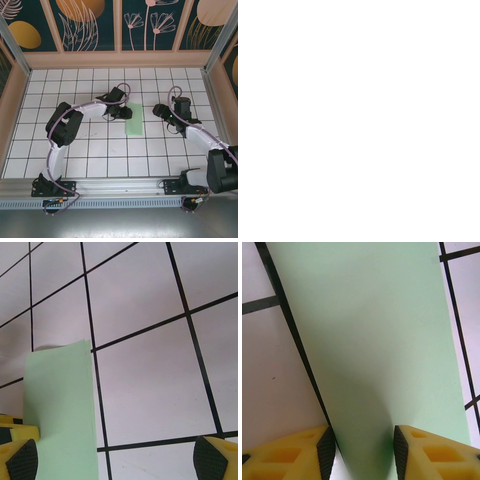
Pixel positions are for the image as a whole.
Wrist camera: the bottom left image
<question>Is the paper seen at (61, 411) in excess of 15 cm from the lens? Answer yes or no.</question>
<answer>yes</answer>
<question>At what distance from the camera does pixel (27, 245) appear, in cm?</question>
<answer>35.3 cm</answer>
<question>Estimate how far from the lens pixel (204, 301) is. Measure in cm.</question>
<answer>18.6 cm</answer>
